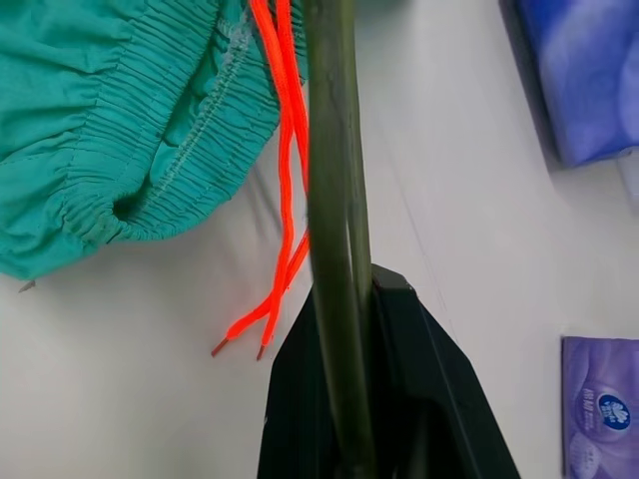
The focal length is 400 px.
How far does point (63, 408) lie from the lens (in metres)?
0.146

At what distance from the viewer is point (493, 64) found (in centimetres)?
37.5

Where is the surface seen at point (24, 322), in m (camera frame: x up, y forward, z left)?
(-0.030, 0.141, 0.106)

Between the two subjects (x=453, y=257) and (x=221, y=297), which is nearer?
(x=221, y=297)

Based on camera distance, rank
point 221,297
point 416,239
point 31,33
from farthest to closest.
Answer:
1. point 416,239
2. point 221,297
3. point 31,33

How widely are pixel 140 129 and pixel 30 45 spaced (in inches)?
1.41

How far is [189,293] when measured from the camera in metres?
0.176

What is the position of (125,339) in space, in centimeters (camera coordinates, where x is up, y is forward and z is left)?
(-4.1, 16.0, 7.9)

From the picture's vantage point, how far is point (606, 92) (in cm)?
34.9

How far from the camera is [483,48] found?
0.369m

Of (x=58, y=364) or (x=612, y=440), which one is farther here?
(x=612, y=440)

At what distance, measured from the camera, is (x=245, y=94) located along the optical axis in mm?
129

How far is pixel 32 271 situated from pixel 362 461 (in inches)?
4.95

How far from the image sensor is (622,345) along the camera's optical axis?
12.86 inches

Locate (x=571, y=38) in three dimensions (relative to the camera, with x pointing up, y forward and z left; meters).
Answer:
(0.185, 0.356, -0.231)

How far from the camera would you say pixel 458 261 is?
0.975 feet

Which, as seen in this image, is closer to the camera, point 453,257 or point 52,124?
point 52,124

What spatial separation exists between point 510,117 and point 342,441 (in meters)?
0.394

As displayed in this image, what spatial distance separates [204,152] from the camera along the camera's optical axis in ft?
0.433

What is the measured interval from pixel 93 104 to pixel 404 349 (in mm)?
114

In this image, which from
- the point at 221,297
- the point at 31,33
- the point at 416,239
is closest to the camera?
the point at 31,33

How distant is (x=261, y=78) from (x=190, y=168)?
38 millimetres

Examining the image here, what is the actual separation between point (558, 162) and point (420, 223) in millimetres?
237
